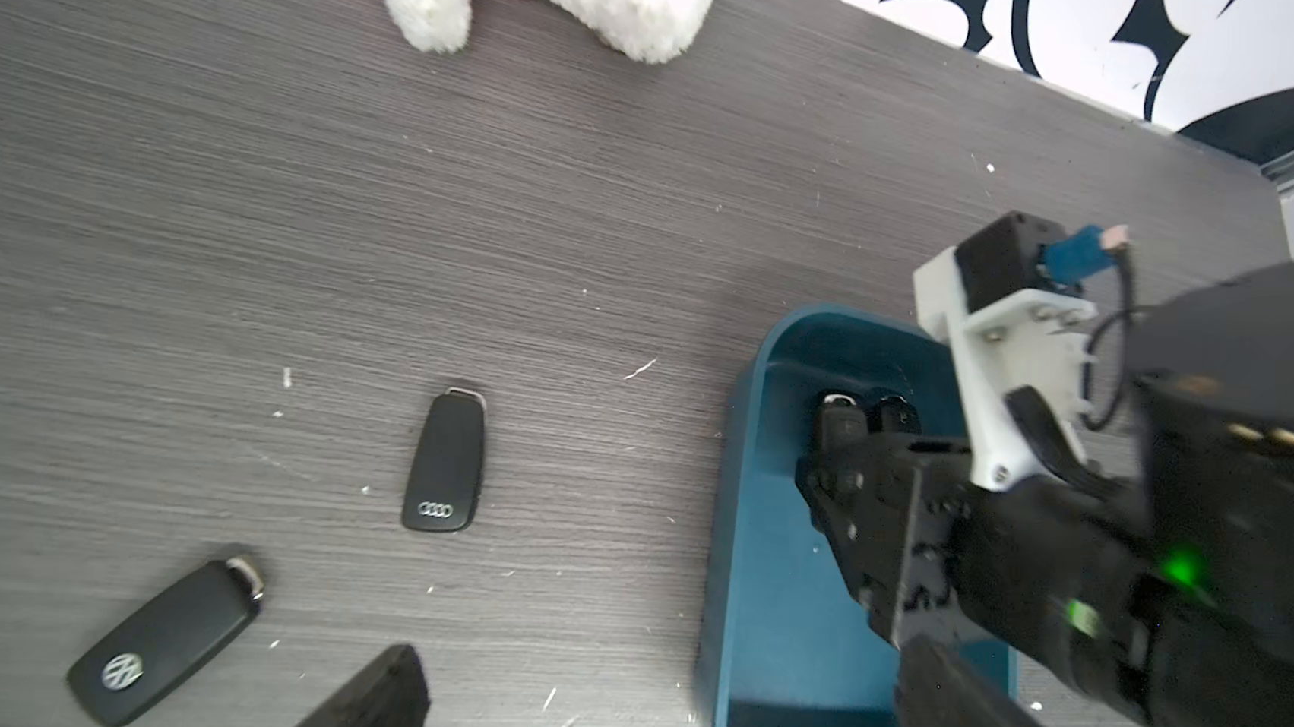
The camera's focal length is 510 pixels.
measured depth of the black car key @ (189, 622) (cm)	22.0
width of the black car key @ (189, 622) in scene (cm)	3.4
